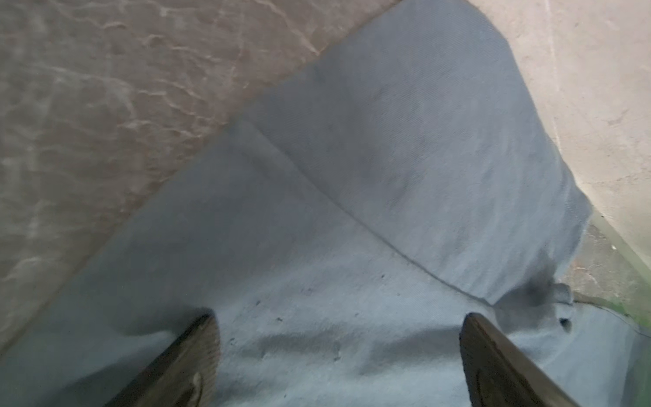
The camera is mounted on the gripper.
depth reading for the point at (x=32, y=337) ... 8 centimeters
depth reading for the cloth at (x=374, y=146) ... 12 centimeters
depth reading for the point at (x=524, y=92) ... 17 centimeters
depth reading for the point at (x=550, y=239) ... 19 centimeters
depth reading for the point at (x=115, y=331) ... 9 centimeters
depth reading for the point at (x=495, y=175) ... 16 centimeters
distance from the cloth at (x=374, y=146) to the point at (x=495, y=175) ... 8 centimeters
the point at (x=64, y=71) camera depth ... 7 centimeters
